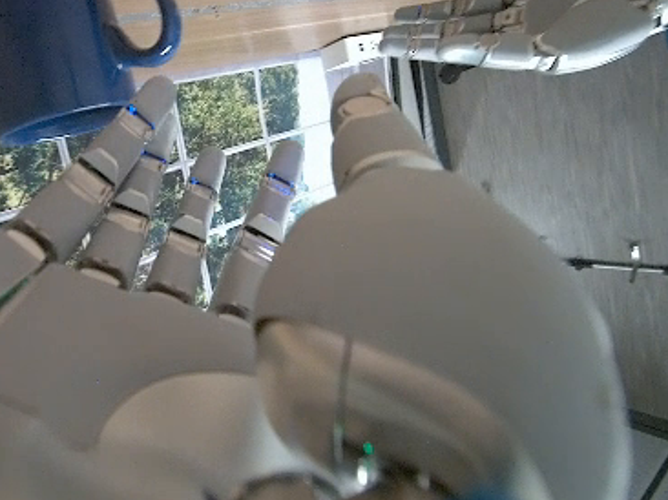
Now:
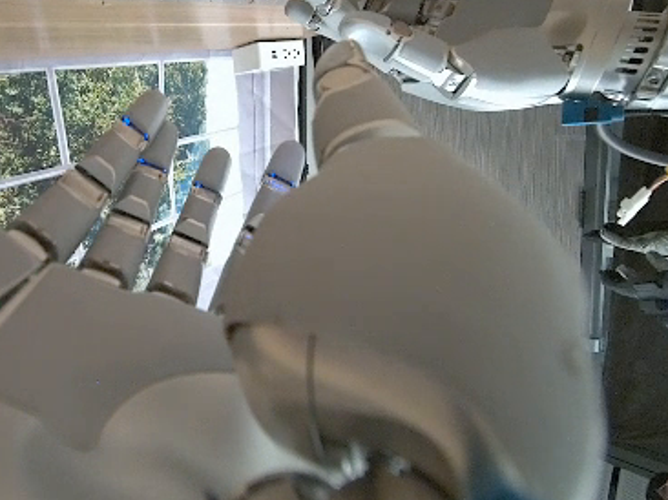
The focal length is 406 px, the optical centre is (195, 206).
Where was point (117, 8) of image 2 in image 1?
[225, 20]
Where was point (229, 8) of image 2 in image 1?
[314, 7]
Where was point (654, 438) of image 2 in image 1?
out of view
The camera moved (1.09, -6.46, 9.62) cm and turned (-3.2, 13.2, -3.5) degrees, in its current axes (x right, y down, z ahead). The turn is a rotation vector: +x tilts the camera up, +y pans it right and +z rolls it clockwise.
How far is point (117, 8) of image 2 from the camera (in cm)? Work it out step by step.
Same point in image 1: (225, 20)
Lens distortion: small, but non-square pixels can throw off triangulation
Depth by eye ~ 38.2 cm
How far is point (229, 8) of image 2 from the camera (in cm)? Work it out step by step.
Same point in image 1: (314, 7)
Lens distortion: small, but non-square pixels can throw off triangulation
Depth by eye ~ 46.2 cm
